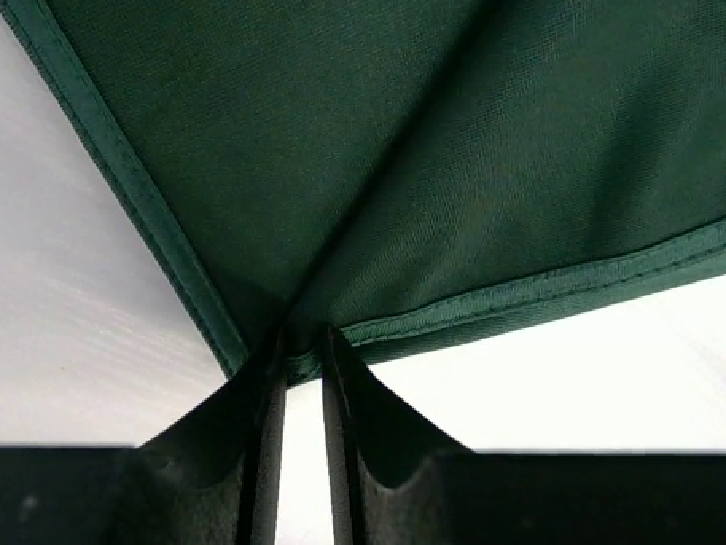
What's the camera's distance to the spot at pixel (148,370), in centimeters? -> 15.1 cm
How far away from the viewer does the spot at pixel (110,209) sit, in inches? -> 4.9 in
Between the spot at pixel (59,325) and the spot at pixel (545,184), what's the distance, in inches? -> 4.4 in
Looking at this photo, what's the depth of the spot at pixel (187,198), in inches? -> 4.8 in
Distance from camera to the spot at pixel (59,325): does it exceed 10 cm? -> yes
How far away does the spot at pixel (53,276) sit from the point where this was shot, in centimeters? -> 13.0 cm
